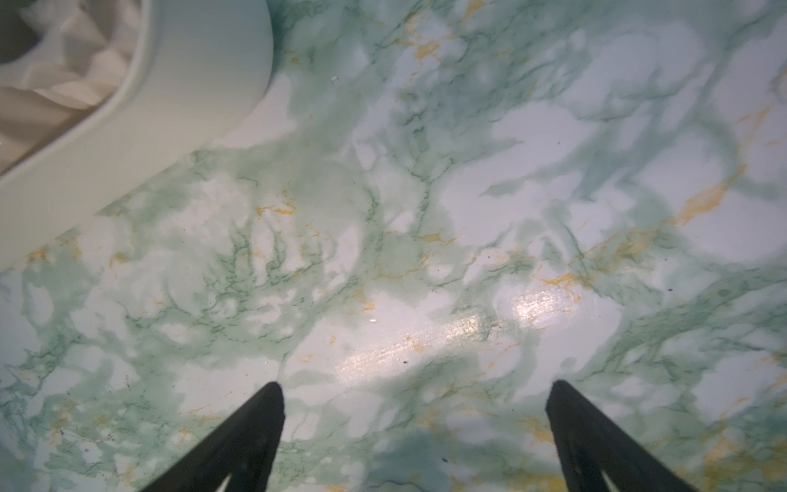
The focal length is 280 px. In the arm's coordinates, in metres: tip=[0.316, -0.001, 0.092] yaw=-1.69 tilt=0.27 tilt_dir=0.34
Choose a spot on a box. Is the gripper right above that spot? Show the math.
Box: at (192, 85)
Spot straight below the gripper: (423, 297)
Offset right in the picture ≈ -0.089 m
Offset up in the picture ≈ 0.103 m
Picture right, in the arm's axes = (cos(yaw), sin(yaw)) = (cos(-1.69), sin(-1.69)) = (-0.119, -0.993)
Picture up, in the arm's axes = (-sin(yaw), cos(yaw)) = (0.993, -0.119)
Move = offset right × picture right + offset up × picture up = -0.089 × (-0.119, -0.993) + 0.103 × (0.993, -0.119) = (0.113, 0.076) m
Goal = tip + move = (0.316, -0.001) + (0.113, 0.076) = (0.429, 0.075) m
Length of the move = √(0.113² + 0.076²) = 0.136 m
Lined up (within 0.02 m)? 0.136 ≥ 0.02, so no
